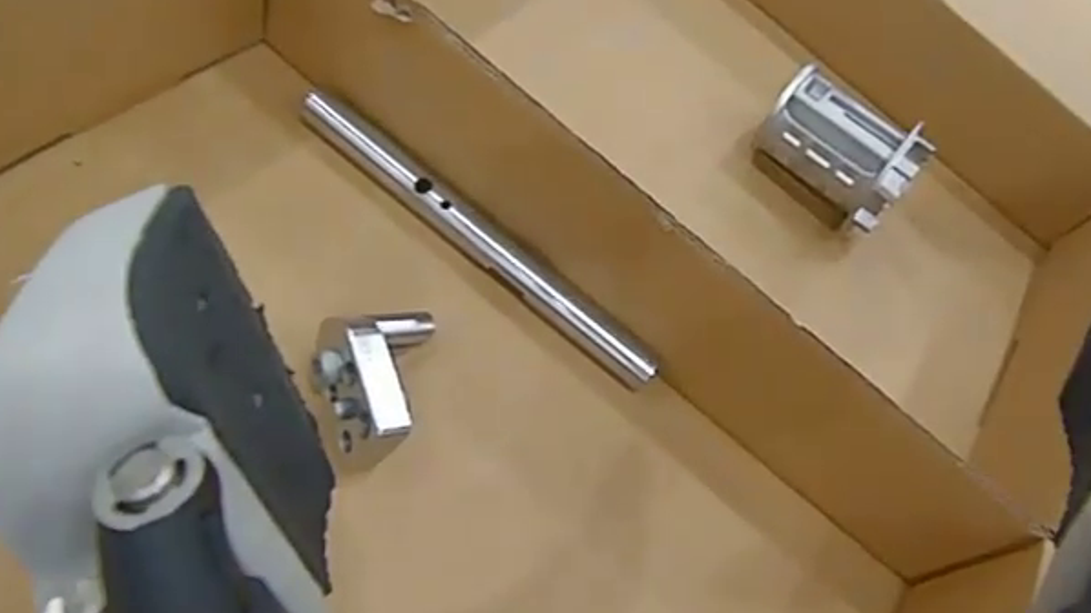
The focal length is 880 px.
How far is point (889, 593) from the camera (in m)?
0.298
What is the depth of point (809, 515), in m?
0.301
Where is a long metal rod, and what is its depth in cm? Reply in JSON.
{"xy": [478, 238], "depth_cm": 29.5}
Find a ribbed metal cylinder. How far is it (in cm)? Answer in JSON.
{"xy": [841, 146], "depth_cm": 35.7}
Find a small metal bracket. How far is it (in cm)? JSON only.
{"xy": [367, 376], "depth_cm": 23.9}
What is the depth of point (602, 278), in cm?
29.3
